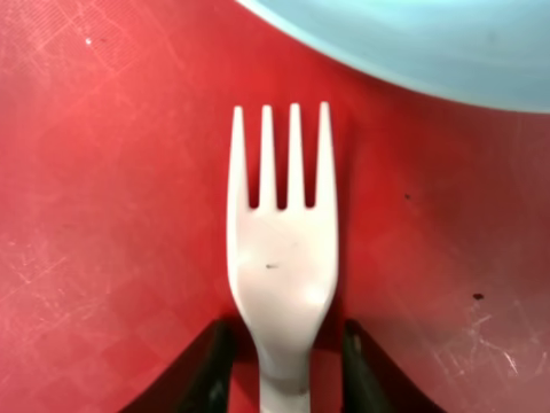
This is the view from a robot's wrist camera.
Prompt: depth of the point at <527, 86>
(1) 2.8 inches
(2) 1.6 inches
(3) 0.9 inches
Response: 1

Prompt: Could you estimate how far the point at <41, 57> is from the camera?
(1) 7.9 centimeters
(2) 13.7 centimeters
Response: 1

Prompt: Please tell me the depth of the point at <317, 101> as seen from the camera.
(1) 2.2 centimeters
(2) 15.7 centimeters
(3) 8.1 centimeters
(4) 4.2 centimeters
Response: 3

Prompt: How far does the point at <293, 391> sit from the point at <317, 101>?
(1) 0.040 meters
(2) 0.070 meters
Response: 2

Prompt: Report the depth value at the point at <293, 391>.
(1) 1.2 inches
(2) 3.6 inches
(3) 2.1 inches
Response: 2

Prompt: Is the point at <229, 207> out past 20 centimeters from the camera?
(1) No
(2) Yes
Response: 1

